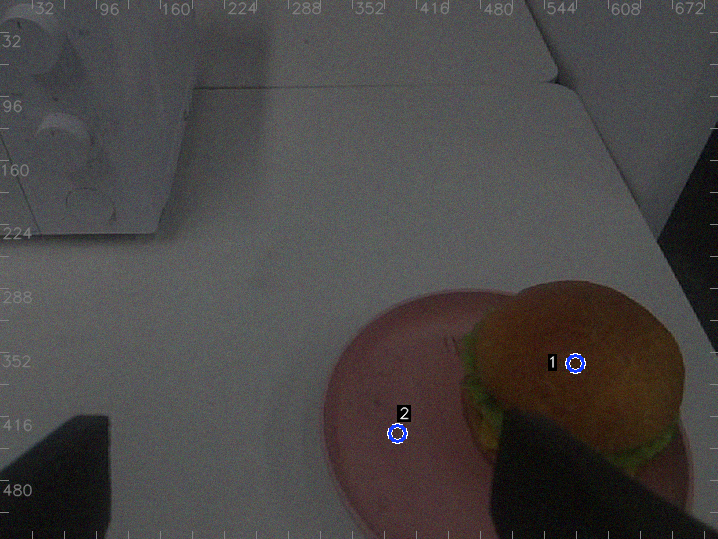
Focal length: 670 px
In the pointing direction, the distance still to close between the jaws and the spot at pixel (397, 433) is 25 centimetres.
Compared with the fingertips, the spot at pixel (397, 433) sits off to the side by 6 centimetres to the right.
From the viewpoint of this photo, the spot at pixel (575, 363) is 33 centimetres away.
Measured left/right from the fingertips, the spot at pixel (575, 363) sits 14 centimetres to the right.
